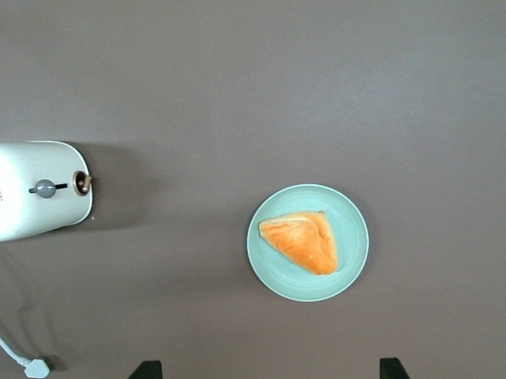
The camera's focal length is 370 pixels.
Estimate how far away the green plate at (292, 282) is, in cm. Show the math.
Real size ≈ 20.0 cm
Edge pixels: (247, 242), (368, 242)
Apparent size = 368 − 247 = 121 px
Distance from the camera = focal length × real size / apparent size = 370 × 20.0 / 121 = 61.2 cm
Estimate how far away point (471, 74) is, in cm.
57.1
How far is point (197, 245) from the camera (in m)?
0.633
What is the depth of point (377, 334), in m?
0.663
